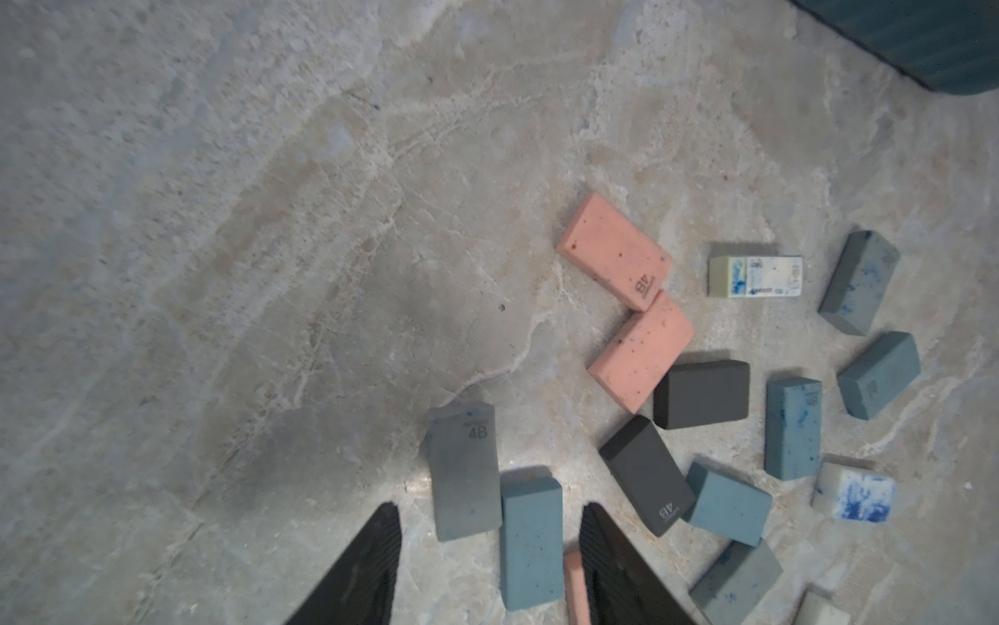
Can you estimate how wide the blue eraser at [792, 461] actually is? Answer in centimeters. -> 3
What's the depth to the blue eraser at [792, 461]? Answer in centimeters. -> 17
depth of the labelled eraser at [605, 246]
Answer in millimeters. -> 135
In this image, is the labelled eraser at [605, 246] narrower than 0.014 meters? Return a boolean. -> false
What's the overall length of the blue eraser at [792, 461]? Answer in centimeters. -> 5
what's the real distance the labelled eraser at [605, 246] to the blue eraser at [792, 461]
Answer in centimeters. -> 14
